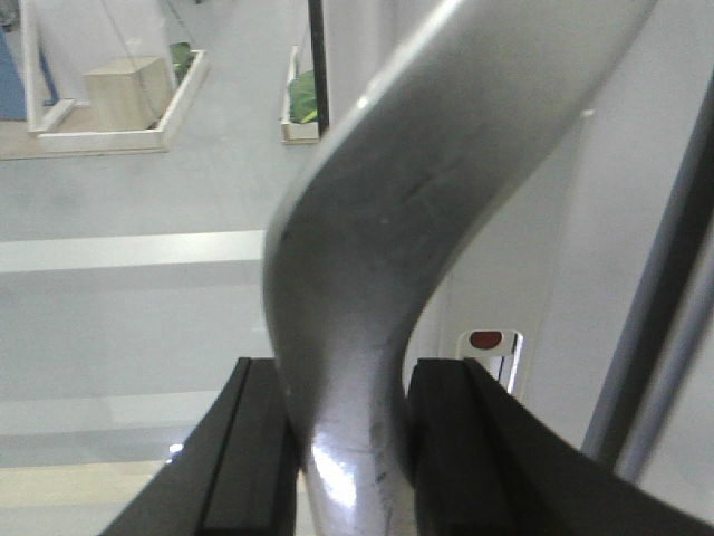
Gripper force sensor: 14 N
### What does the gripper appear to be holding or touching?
It appears to be holding the lower end of a curved silver-grey object.

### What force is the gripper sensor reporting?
14 N

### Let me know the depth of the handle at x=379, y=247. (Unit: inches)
~2.6 in

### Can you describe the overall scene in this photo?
A smooth, silver-grey object fills much of the foreground, with dark gripper fingers at the bottom of the view. Behind it are pale grey and white surfaces with horizontal bands, and a small white fitting with a dark red oval on it. In the upper left, a light-coloured block and some green items can be seen in the background.

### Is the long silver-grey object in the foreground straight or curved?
Curved

